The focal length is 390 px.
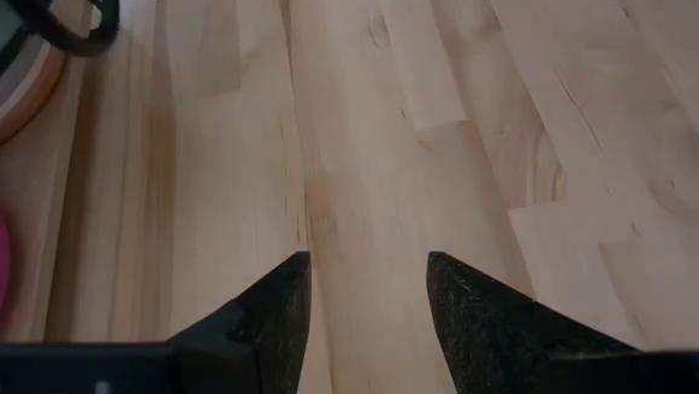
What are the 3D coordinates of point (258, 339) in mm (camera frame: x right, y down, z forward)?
(-14, 22, 60)

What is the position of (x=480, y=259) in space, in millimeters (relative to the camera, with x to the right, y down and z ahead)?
(88, 42, 263)

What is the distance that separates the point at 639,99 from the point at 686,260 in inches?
4.82

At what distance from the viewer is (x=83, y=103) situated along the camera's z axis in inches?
14.90

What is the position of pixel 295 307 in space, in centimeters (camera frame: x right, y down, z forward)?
(-1.1, 2.3, 8.0)

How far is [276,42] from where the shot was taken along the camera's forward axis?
0.370m

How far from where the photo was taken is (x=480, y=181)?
28.5 centimetres

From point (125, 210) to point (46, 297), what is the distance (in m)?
0.086

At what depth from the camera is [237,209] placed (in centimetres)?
30.6

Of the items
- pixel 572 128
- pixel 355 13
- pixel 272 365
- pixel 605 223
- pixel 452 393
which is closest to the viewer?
pixel 272 365

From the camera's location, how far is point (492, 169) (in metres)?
0.288

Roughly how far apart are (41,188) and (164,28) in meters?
0.208

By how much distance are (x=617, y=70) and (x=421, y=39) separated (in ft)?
0.509

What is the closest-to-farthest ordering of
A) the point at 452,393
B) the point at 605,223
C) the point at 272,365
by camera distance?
the point at 272,365, the point at 452,393, the point at 605,223

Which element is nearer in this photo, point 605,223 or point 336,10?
point 605,223

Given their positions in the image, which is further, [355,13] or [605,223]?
[355,13]

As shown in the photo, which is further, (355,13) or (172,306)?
(355,13)

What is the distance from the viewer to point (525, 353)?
0.201 ft

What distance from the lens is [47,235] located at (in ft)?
0.901

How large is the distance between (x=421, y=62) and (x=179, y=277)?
263 millimetres

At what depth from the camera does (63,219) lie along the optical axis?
327 millimetres

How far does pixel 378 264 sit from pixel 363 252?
1.3 centimetres

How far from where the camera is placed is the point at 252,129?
1.097 ft
